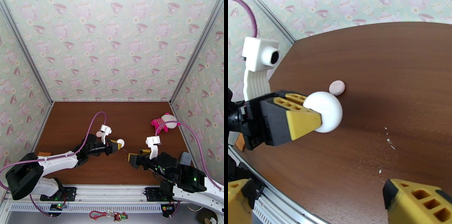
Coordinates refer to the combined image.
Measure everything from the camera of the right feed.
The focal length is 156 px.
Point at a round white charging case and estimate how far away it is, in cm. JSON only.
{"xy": [325, 110], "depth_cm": 17.7}
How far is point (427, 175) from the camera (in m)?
0.225
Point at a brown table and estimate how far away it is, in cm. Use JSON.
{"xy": [421, 66], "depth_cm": 34.5}
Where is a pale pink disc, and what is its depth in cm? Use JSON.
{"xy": [336, 87], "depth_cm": 44.8}
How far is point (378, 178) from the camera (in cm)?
28.0
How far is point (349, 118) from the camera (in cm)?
39.3
